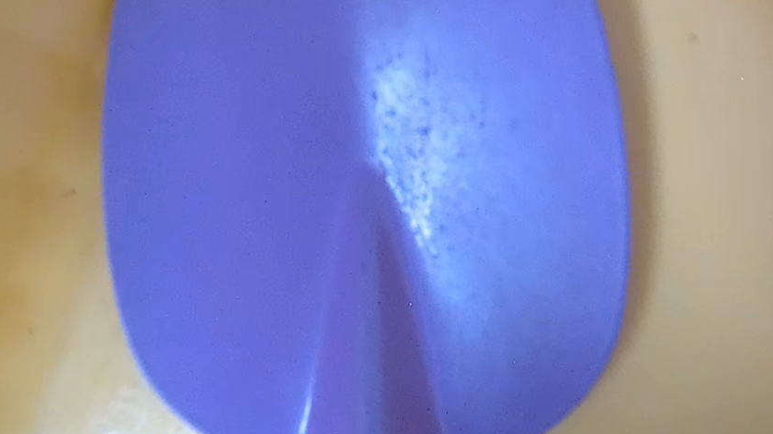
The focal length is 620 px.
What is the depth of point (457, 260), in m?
0.082
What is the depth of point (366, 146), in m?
0.081
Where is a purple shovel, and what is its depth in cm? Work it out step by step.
Location: (366, 127)
Opposite edges: (108, 251), (627, 251)
Apparent size = 627 - 108 = 519 px
Actual size ~ 7.1 cm
Depth = focal length * actual size / apparent size = 620 * 7.1 / 519 = 8.5 cm
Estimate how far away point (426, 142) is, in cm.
8.1
